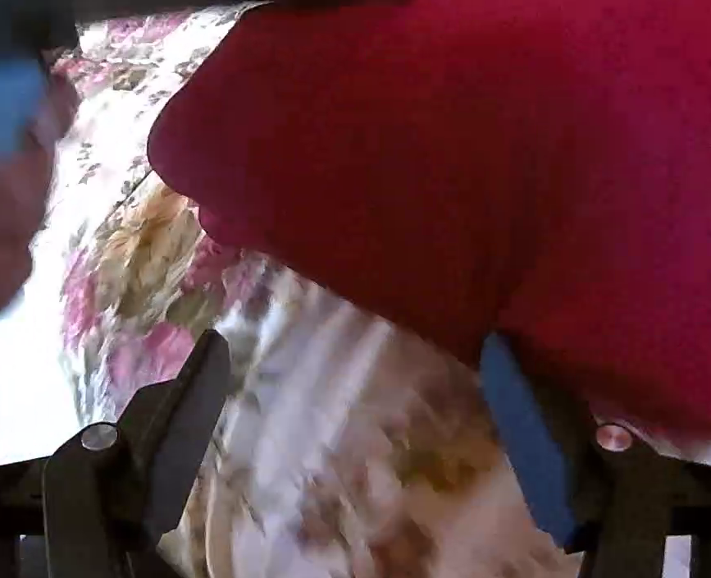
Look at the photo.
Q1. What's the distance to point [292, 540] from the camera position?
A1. 13.8 centimeters

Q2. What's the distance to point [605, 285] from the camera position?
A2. 10.9 centimeters

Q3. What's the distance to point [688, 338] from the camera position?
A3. 9.5 centimeters

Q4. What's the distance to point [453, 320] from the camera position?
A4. 12.4 centimeters

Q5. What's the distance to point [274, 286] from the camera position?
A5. 18.7 centimeters

